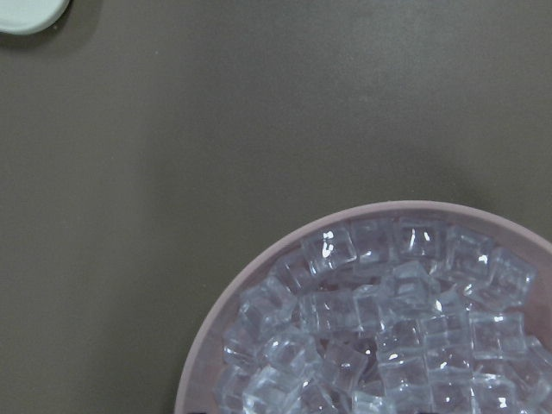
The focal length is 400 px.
Depth to the spot at column 517, row 210, please. Give it in cm. No need to be exact. 26
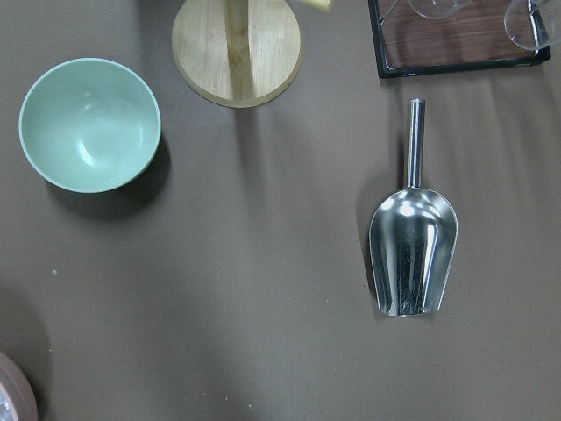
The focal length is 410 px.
Depth to the spot at column 455, row 305, please. Give it in cm. No need to be exact. 47
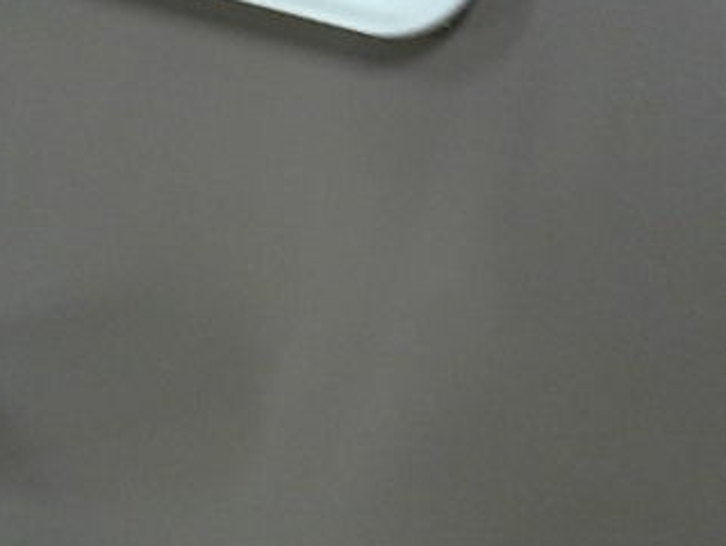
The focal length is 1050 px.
Depth to the spot at column 556, row 387, please. Give it in cm. No need to be exact. 35
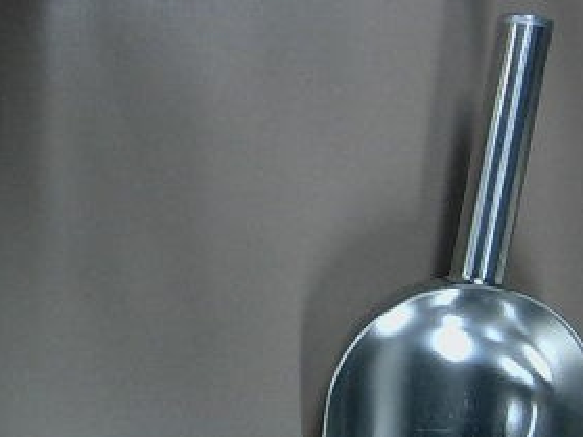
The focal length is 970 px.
Depth to the spot at column 295, row 371, please. Give it in cm. No need to be exact. 38
